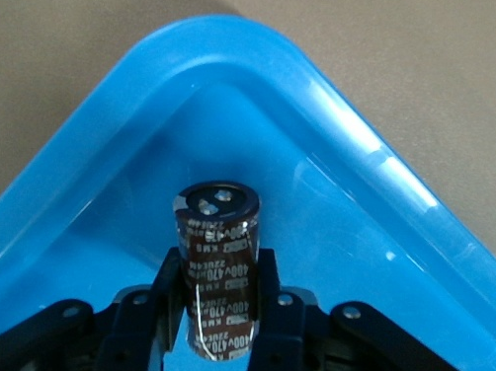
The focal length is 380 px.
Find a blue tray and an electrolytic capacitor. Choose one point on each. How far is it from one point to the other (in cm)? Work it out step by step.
Blue tray: at (340, 129), depth ≈ 11.9 cm
Electrolytic capacitor: at (216, 269), depth ≈ 12.7 cm
Difference across the image ≈ 6.1 cm
Depth difference = 12.7 - 11.9 = 0.8 cm
Total distance = √(difference across the image² + depth difference²) = √(6.1² + 0.8²) = 6.2 cm
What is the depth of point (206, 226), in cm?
12.2
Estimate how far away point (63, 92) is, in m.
0.142
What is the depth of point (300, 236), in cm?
16.4
